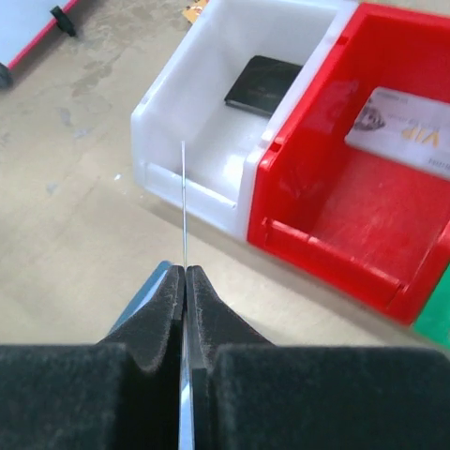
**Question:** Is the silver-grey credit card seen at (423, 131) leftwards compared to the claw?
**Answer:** no

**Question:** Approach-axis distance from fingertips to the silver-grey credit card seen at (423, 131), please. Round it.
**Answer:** 17 centimetres along the approach axis.

